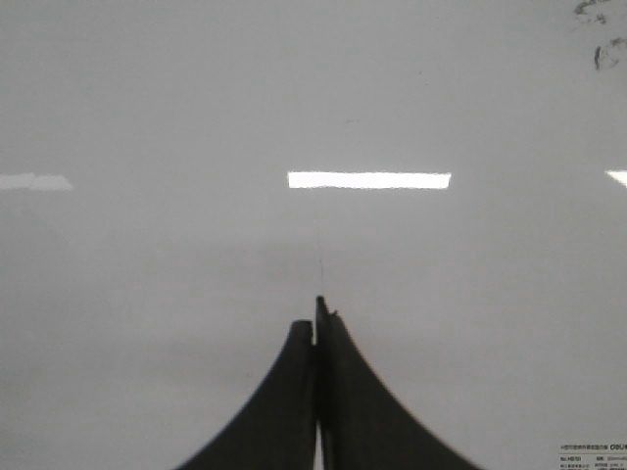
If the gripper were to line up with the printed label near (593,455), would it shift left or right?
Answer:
Right.
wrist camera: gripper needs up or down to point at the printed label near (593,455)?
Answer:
Down.
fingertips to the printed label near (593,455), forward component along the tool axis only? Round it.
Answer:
12 centimetres.
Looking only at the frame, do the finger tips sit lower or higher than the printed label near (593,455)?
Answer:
Higher.
